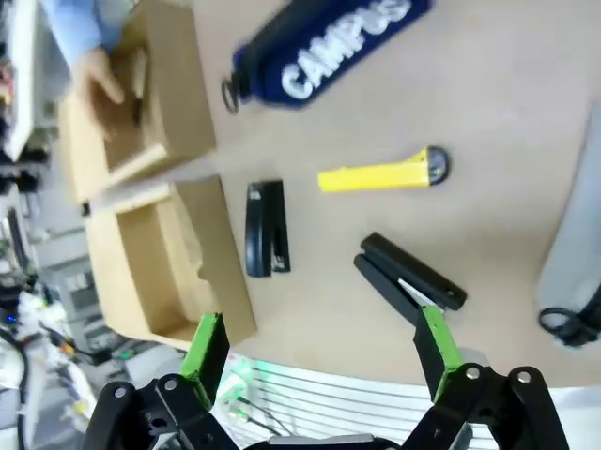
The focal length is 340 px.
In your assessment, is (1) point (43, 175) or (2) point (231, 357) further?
(1) point (43, 175)

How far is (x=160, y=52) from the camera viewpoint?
0.394 m

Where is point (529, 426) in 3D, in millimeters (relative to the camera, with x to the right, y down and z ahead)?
(61, 52, 66)

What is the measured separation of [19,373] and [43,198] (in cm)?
419.0

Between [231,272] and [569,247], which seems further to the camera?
[231,272]

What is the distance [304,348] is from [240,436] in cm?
60.7

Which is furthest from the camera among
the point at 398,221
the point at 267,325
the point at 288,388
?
the point at 288,388

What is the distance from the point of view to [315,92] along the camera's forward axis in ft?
1.148

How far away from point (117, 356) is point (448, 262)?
7.541 feet

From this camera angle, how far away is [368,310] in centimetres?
39.0

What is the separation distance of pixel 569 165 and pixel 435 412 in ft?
0.933

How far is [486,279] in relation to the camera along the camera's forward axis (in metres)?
0.306

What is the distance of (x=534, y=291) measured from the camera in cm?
27.9

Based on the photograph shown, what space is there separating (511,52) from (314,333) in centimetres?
40.5

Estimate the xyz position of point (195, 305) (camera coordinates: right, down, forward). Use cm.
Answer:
(-18.5, 13.0, 57.8)

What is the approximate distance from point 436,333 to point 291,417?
0.731m

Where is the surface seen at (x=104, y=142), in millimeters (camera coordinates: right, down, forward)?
(-326, -149, 494)

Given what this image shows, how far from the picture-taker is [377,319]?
0.387 m

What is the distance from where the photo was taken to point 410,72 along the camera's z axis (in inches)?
11.82

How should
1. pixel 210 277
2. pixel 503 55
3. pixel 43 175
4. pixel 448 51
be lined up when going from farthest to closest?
pixel 43 175
pixel 210 277
pixel 448 51
pixel 503 55

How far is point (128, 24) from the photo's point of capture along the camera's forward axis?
1.313 feet

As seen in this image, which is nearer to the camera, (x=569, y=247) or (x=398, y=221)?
(x=569, y=247)

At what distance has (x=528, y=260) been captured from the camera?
0.278 m
